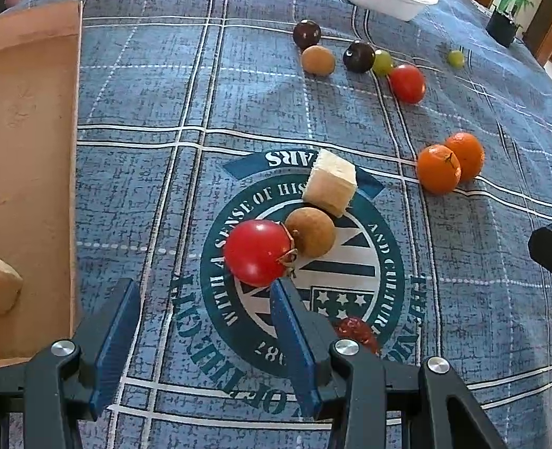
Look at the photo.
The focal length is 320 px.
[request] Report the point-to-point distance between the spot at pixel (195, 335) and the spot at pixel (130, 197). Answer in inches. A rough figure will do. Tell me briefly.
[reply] About 3 in, straight-line.
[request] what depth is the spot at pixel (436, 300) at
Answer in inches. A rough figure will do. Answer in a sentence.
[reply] It's 7 in away.
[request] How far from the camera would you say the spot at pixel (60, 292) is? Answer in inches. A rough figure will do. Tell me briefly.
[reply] 5 in or so.
